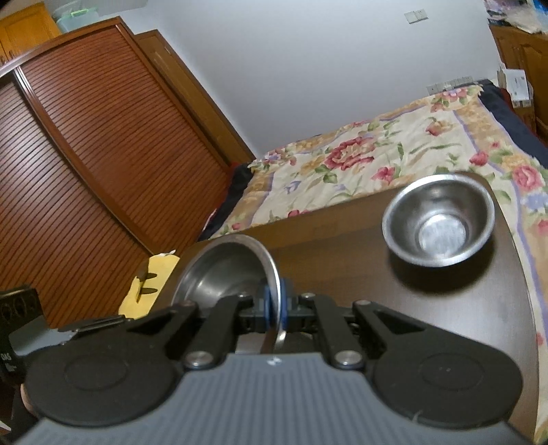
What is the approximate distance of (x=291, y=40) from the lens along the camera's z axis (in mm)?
1623

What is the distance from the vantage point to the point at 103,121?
902mm

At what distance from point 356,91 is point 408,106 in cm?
81.8

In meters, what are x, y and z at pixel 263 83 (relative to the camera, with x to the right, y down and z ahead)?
(-0.102, -1.242, 1.985)

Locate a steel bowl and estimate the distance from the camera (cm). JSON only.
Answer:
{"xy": [223, 270], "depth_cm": 20.7}

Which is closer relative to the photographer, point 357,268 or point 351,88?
point 357,268

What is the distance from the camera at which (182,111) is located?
1.290 meters

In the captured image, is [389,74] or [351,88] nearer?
[389,74]

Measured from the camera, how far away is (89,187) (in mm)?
860

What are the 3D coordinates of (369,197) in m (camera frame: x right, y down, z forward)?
(0.149, -0.045, 0.383)

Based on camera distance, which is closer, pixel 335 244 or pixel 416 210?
pixel 416 210

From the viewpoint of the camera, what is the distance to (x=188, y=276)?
0.667 feet

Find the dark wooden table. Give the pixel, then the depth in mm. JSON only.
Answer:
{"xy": [343, 260], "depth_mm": 327}

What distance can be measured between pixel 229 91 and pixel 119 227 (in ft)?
5.741

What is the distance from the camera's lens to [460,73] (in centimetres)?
129.1

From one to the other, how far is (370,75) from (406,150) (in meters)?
1.170

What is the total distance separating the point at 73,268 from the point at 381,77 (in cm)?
225.7

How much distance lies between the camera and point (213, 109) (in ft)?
7.270

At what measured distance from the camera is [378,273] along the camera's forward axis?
0.279 metres
